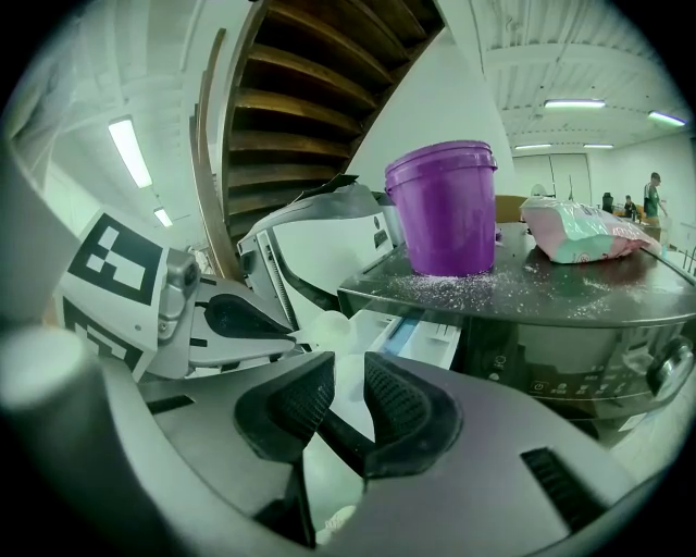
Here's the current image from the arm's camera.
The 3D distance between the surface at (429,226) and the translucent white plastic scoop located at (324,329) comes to 18.1 cm.
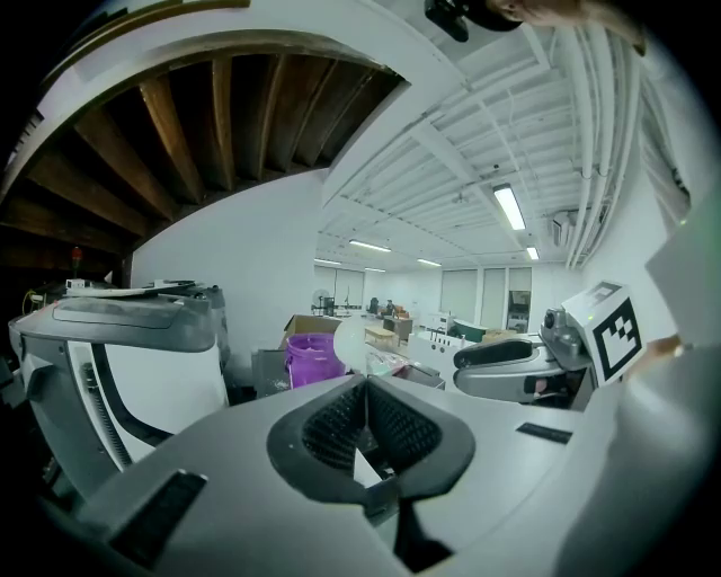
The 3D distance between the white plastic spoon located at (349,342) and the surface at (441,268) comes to 609.6 cm.
